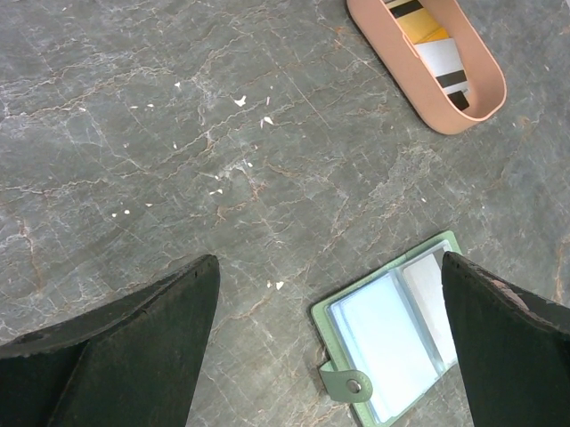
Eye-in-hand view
* **jaw tips to the card holder at (381, 322) forward along the approach axis:** 4.3 cm
* **the card holder at (381, 322) horizontal side vs hand:** Right
